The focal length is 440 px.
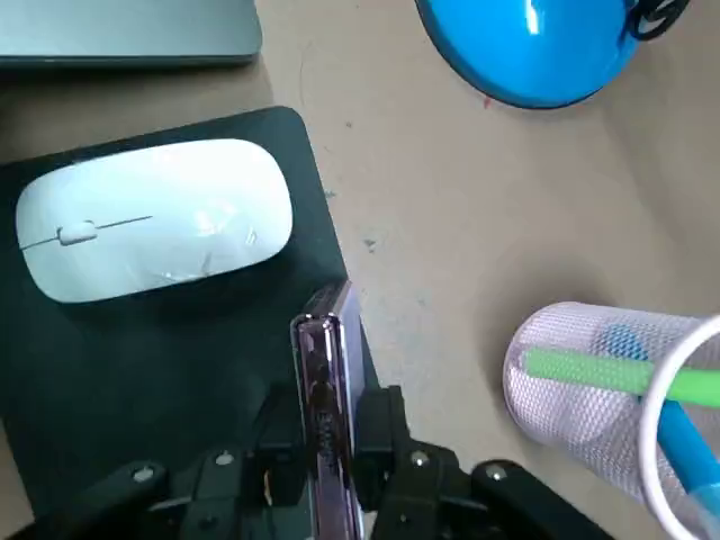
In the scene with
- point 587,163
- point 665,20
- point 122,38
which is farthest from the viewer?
point 587,163

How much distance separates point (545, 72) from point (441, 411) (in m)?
0.19

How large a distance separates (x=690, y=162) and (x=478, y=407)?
0.656 feet

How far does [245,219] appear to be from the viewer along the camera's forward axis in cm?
18.7

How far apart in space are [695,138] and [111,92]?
327 millimetres

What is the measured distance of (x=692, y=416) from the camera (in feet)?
0.66

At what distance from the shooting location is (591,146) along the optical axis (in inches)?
9.87

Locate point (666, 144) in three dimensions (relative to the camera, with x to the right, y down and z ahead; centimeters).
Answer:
(18.4, -7.9, 26.1)

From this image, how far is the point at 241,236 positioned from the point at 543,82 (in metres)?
0.18

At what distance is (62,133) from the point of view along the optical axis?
0.19 metres

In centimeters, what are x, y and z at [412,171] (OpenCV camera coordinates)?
(2.6, -5.4, 22.8)

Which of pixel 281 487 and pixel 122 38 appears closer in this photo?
pixel 281 487

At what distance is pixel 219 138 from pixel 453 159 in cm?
12.0

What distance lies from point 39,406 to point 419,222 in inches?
7.72

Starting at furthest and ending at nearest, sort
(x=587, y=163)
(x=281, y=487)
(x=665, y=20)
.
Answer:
1. (x=587, y=163)
2. (x=665, y=20)
3. (x=281, y=487)

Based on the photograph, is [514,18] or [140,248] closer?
[140,248]

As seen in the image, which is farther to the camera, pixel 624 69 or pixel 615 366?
pixel 624 69

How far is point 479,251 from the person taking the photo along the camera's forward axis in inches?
9.30

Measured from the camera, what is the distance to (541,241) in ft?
0.80

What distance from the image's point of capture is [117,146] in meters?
0.20

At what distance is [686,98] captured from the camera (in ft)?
0.87

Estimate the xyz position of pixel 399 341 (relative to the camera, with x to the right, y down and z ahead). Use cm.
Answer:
(1.9, 3.5, 22.7)

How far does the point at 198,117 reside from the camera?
20.5cm
